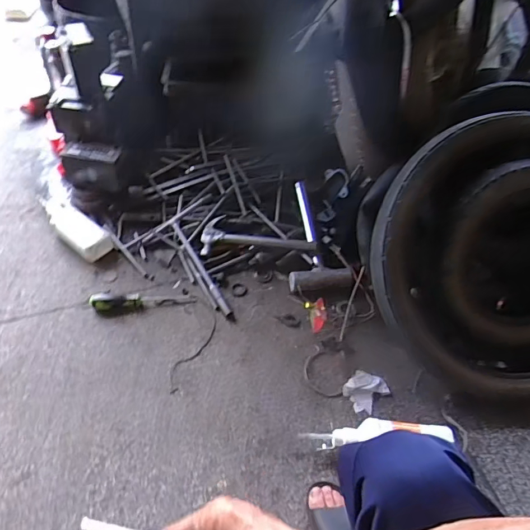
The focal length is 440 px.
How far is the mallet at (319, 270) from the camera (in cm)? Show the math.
Edge pixels: (300, 181), (300, 295)
Real span across the view ≈ 29.5 cm
Apparent span = 295 − 181 = 114 px
Distance = focal length × real span / apparent span = 440 × 29.5 / 114 = 113.9 cm
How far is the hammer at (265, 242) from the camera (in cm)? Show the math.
Edge pixels: (202, 246), (316, 242)
Real span across the view ≈ 29.2 cm
Apparent span = √((316 − 202)² + (246 − 242)²) = 114 px
Distance = focal length × real span / apparent span = 440 × 29.2 / 114 = 112.7 cm
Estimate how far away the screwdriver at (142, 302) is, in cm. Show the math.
Edge pixels: (88, 301), (196, 301)
Real span across the view ≈ 24.7 cm
Apparent span = 196 − 88 = 108 px
Distance = focal length × real span / apparent span = 440 × 24.7 / 108 = 100.6 cm
